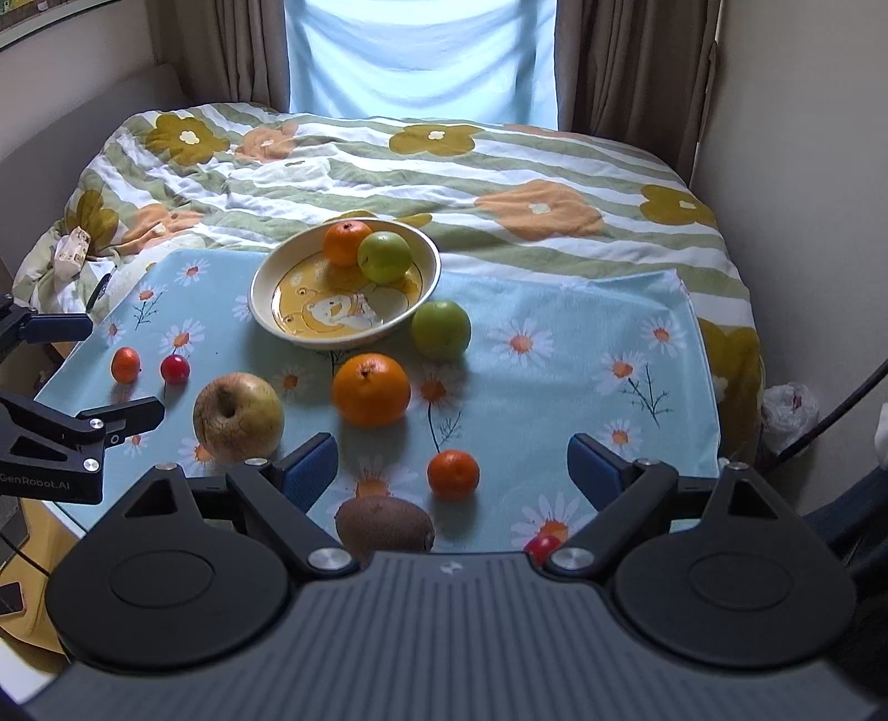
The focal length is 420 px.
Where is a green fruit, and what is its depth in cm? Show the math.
Position in the image: (440, 330)
Endpoints: (410, 331), (471, 331)
Apparent size = 471 - 410 = 61 px
Real size ≈ 5.2 cm
Distance = focal length × real size / apparent size = 420 × 5.2 / 61 = 35.8 cm
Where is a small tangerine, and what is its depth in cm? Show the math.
Position in the image: (453, 473)
Endpoints: (427, 475), (479, 475)
Apparent size = 479 - 427 = 52 px
Real size ≈ 3.6 cm
Distance = focal length × real size / apparent size = 420 × 3.6 / 52 = 29.1 cm
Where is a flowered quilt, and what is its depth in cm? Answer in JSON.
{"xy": [444, 167], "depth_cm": 102.4}
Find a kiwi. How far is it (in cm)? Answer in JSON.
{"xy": [384, 527], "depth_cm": 23.8}
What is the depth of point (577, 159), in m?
1.074
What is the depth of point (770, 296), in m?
0.786
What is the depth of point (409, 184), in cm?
97.9
